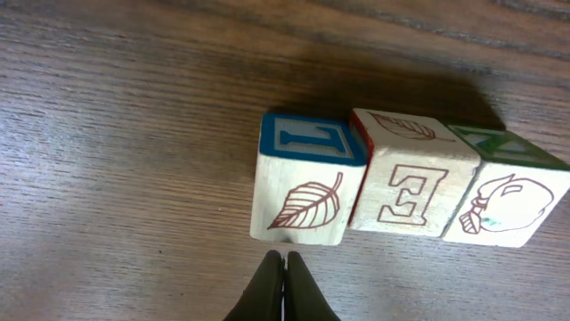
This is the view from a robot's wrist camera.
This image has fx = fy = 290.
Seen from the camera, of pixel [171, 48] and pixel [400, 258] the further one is pixel [400, 258].
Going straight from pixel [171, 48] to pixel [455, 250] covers 15 centimetres.
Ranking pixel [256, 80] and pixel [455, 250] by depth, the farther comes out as pixel [455, 250].
